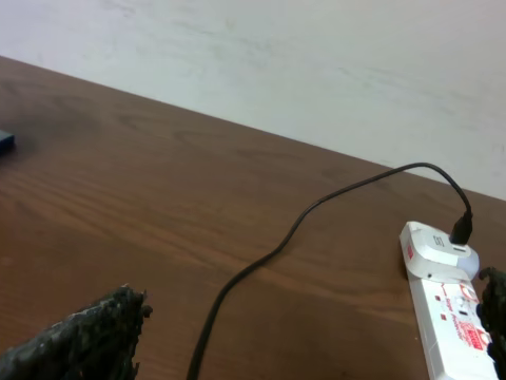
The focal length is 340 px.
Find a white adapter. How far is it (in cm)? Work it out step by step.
Pixel: (442, 263)
Endpoints: (414, 308), (475, 296)
Size in the image = √((475 − 414)² + (308 − 296)²) = 62 px
Actual size ≈ 5.8 cm
Depth = focal length × actual size ÷ size in the image = 340 × 5.8 ÷ 62 = 31.8 cm
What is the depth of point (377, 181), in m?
0.525
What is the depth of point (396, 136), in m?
0.593
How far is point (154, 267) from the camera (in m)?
0.295
